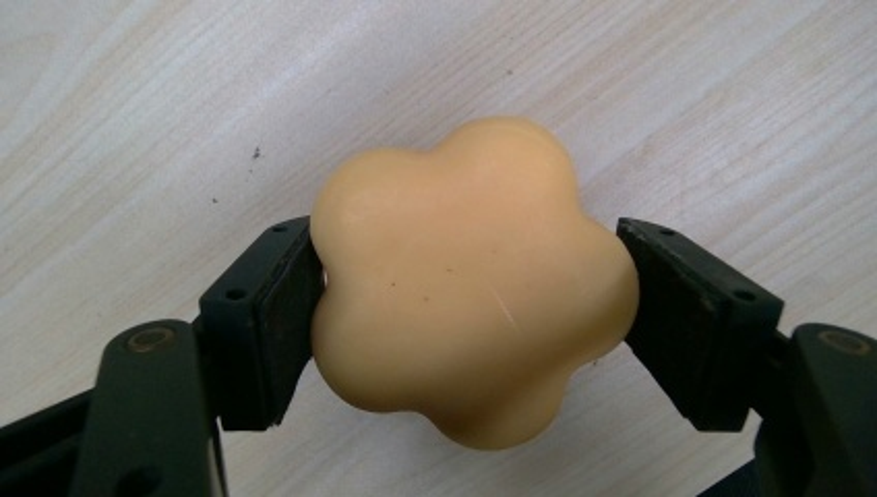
The range from the camera to the soap near (478, 299) is 3.1 inches.
The width across the soap near (478, 299) works out to 2.4 inches.
